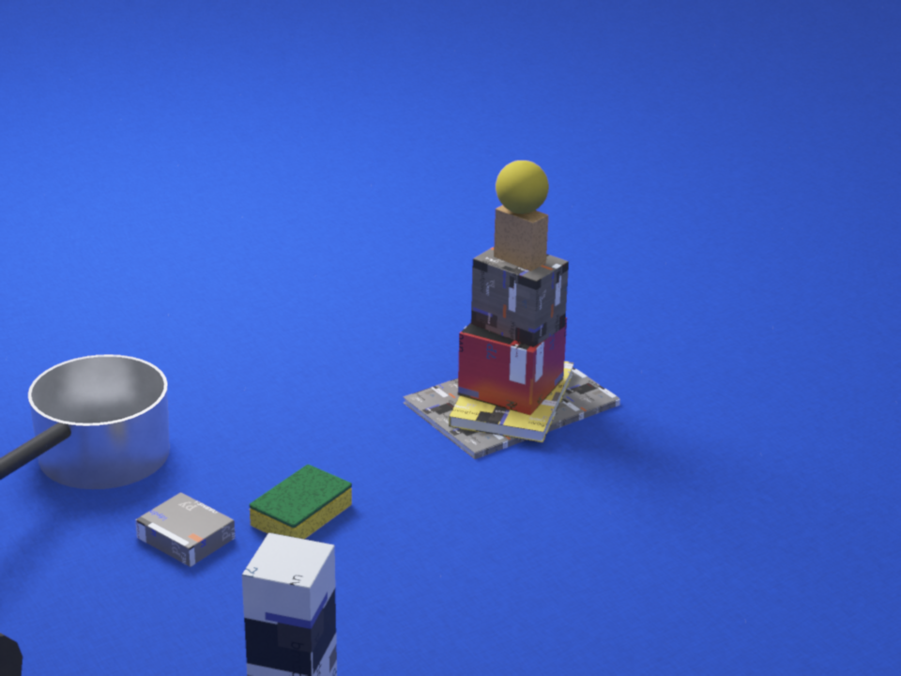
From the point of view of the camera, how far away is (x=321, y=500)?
2.025m

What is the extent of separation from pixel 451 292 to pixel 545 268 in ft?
1.402

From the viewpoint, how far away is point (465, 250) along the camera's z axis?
2.692 metres

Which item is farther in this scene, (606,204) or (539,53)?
(539,53)

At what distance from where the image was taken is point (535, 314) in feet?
7.055

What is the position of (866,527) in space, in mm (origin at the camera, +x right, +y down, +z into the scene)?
(503, 229, 2053)

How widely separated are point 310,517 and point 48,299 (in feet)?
2.386

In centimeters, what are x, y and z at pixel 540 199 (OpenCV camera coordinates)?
(11.1, -17.2, 210.7)

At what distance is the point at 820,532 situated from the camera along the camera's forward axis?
2.041 metres

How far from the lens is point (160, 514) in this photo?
2.003 meters

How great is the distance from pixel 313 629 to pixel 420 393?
680 mm

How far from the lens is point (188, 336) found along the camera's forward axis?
2.433 m

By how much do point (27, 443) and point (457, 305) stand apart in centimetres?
76.3

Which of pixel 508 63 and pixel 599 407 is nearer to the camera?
pixel 599 407

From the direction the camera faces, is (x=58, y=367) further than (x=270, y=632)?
Yes

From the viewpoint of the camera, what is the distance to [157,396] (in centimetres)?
218.4

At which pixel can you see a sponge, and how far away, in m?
(300,503), 2.019 m

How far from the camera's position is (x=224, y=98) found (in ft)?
10.649
